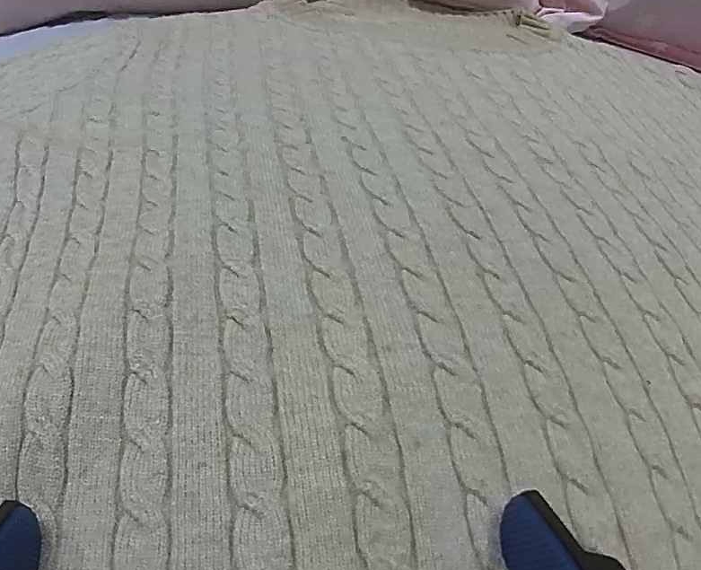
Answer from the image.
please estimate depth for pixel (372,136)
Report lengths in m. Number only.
0.220
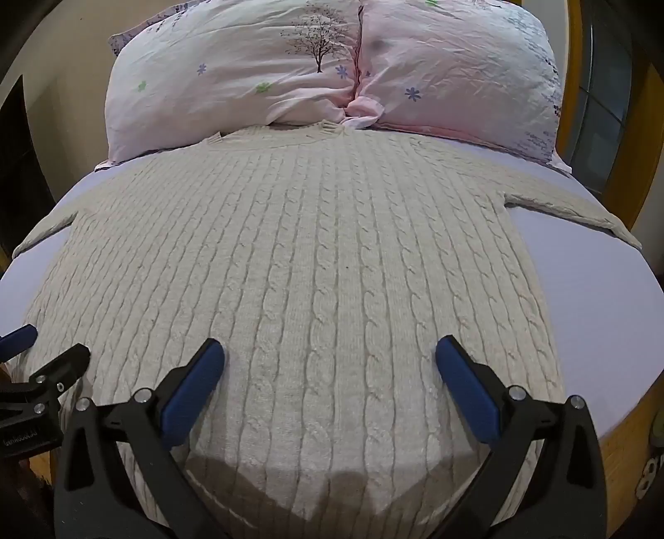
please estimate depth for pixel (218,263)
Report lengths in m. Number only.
0.144
